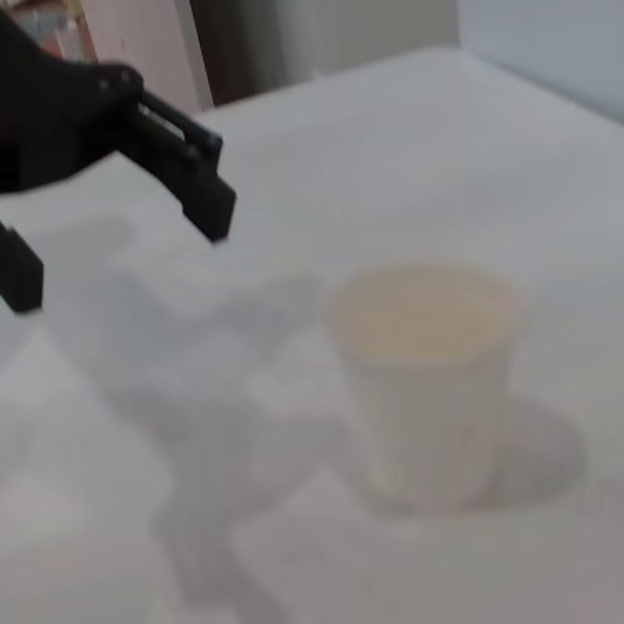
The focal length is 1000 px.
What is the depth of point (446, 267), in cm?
41.1
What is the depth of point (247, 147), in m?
0.747
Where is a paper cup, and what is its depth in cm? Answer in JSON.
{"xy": [426, 380], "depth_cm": 36.3}
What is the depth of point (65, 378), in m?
0.519
